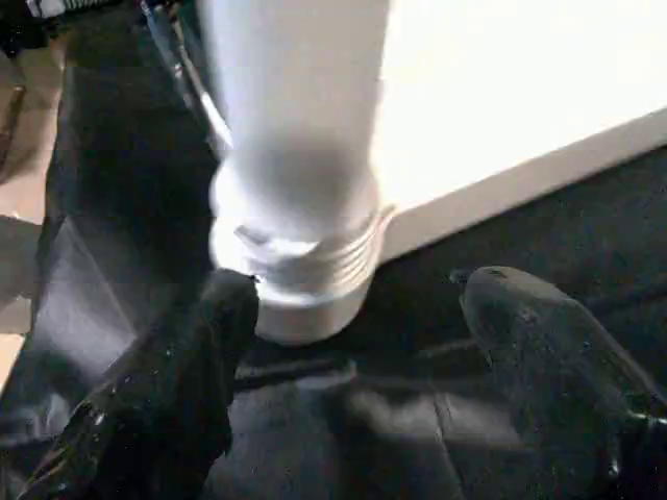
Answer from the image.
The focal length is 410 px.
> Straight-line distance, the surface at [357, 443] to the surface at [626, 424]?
112 millimeters
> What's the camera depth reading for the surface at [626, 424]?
60 millimeters
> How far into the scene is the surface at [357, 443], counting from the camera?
155 millimeters
